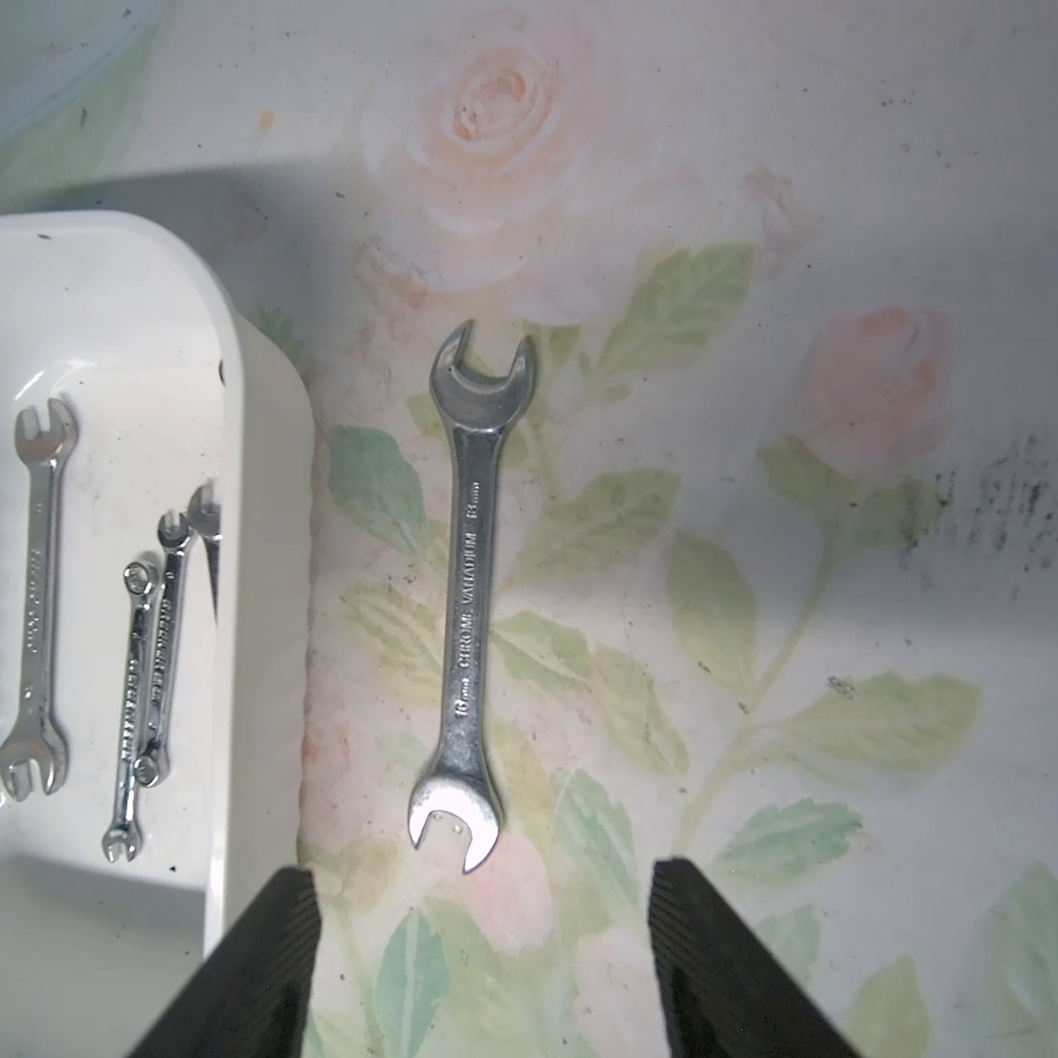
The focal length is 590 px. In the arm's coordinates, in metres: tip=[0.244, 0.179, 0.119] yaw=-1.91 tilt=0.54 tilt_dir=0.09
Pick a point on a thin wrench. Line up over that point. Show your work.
Thin wrench: pixel (121, 843)
Spot straight below the gripper: (546, 710)
Gap right in the picture ≈ -0.168 m
Gap up in the picture ≈ -0.058 m
Picture right, in the arm's axes = (cos(yaw), sin(yaw)) = (cos(-1.91), sin(-1.91)) = (-0.333, -0.943)
Picture up, in the arm's axes = (-sin(yaw), cos(yaw)) = (0.943, -0.333)
Move = gap right * picture right + gap up * picture up = -0.168 * (-0.333, -0.943) + (-0.058) * (0.943, -0.333) = (0.001, 0.178) m
Target = tip + move = (0.244, 0.179) + (0.001, 0.178) = (0.245, 0.357) m
Length of the move = sqrt(0.001^2 + 0.178^2) = 0.178 m
Lined up to begin with (within 0.02 m)? 0.178 >= 0.02, so no
